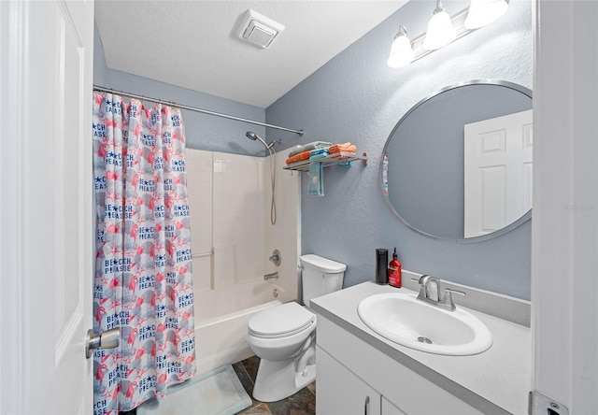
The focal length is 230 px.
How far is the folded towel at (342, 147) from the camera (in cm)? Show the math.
Edge pixels: (328, 148), (356, 147)
Physical size ≈ 18.3 cm
Size in pixels = √((356 - 328)² + (148 - 147)²) = 28 px
Depth = focal length · physical size / size in pixels = 230 · 18.3 / 28 = 150.3 cm
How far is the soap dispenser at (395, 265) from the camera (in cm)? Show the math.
Edge pixels: (394, 247), (395, 287)
Physical size ≈ 22.5 cm
Size in pixels = √((395 - 394)² + (287 - 247)²) = 40 px
Depth = focal length · physical size / size in pixels = 230 · 22.5 / 40 = 129.4 cm
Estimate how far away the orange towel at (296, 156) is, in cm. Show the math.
Edge pixels: (285, 161), (310, 154)
Physical size ≈ 18.9 cm
Size in pixels = √((310 - 285)² + (161 - 154)²) = 26 px
Depth = focal length · physical size / size in pixels = 230 · 18.9 / 26 = 167.2 cm
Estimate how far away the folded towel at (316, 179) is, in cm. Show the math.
Edge pixels: (316, 161), (315, 196)
Physical size ≈ 25.7 cm
Size in pixels = √((316 - 315)² + (196 - 161)²) = 35 px
Depth = focal length · physical size / size in pixels = 230 · 25.7 / 35 = 168.9 cm
